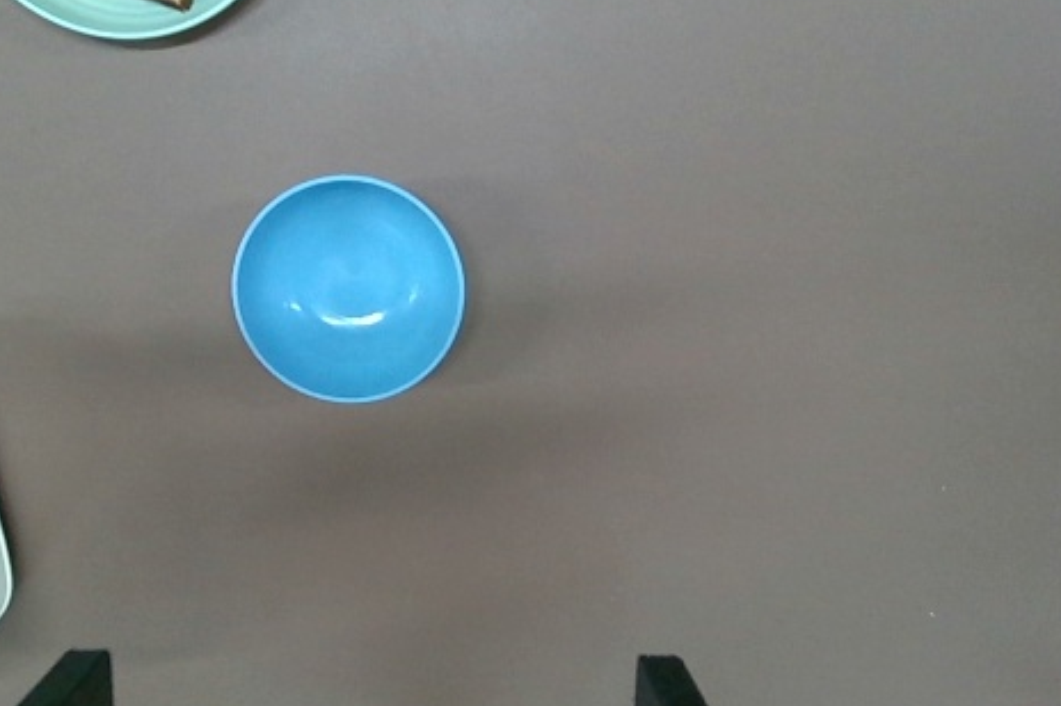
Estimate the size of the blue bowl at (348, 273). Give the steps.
Physical size: about 13.4 cm
Opposite edges: (234, 289), (465, 289)
Size in the image = 465 - 234 = 231 px
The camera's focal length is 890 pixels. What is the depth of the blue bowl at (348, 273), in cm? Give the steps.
Distance = focal length * physical size / size in the image = 890 * 13.4 / 231 = 51.6 cm
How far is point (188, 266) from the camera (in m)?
0.557
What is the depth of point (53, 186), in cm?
54.3
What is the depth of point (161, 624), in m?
0.618
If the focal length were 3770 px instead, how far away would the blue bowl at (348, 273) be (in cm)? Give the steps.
Distance = focal length * physical size / size in the image = 3770 * 13.4 / 231 = 218.7 cm
